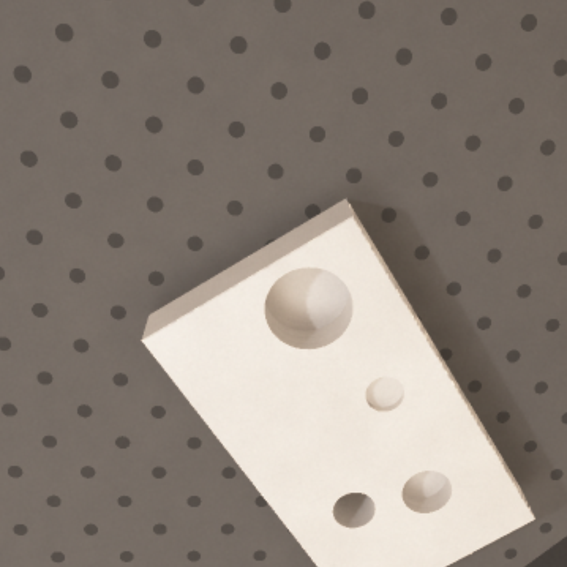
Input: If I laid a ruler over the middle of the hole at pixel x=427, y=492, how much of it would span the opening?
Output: roughly 21 millimetres
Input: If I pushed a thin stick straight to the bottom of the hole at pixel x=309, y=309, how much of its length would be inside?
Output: roughly 17 millimetres
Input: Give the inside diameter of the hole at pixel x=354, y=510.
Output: roughly 17 millimetres
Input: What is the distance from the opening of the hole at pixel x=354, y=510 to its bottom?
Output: roughly 21 millimetres
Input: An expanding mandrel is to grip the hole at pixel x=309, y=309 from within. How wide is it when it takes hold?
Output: roughly 32 millimetres
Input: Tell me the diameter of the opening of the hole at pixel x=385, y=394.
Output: roughly 15 millimetres
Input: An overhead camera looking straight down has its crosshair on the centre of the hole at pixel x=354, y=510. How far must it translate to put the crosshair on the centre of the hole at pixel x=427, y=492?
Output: roughly 30 millimetres
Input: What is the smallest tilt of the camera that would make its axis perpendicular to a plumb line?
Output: roughly 69 degrees
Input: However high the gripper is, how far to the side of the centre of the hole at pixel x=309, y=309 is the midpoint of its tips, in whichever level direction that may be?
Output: roughly 7 millimetres
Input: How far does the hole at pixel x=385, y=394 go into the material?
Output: roughly 4 millimetres
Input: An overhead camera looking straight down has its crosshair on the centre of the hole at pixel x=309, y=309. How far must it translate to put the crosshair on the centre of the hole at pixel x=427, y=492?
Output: roughly 94 millimetres
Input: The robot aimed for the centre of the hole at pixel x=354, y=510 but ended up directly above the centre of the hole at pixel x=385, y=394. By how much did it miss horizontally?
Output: roughly 54 millimetres
